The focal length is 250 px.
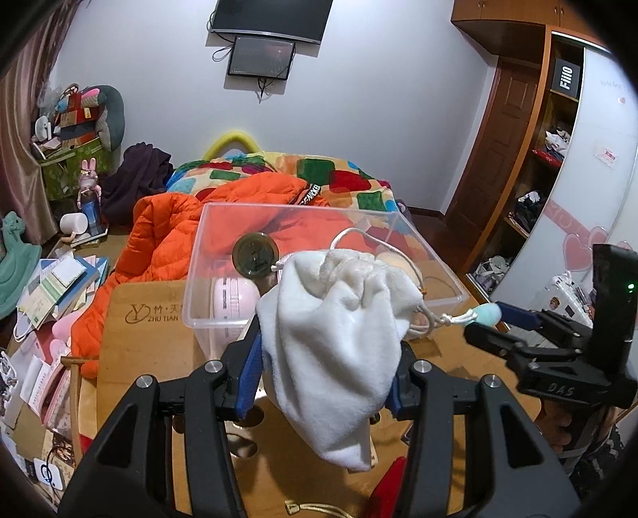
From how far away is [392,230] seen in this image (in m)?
0.337

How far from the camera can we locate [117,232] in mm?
686

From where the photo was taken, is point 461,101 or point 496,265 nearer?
point 496,265

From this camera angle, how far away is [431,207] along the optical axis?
243.2cm

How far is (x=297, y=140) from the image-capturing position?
1640 mm

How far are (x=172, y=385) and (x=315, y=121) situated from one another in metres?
1.829

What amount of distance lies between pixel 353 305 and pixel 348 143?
1.909 m

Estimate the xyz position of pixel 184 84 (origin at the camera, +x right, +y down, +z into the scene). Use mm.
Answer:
(-885, -1127, 1117)

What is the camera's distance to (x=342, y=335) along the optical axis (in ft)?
0.271

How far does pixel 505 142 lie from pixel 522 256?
1.203 m

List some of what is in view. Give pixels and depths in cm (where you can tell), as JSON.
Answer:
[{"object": "white fleece drawstring pouch", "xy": [339, 339], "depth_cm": 8.1}, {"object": "round dark disc", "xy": [253, 255], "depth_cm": 20.2}, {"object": "clear plastic box", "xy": [279, 239]}]

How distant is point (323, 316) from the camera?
0.087 meters

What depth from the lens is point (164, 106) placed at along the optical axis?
1159 mm

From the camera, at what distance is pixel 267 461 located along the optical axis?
134mm

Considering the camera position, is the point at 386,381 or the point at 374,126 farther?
the point at 374,126

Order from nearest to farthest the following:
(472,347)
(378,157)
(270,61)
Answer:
(472,347) → (270,61) → (378,157)

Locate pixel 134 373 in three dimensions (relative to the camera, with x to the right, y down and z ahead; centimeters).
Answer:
(-16.4, 10.3, 15.3)

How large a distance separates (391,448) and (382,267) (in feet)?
0.575
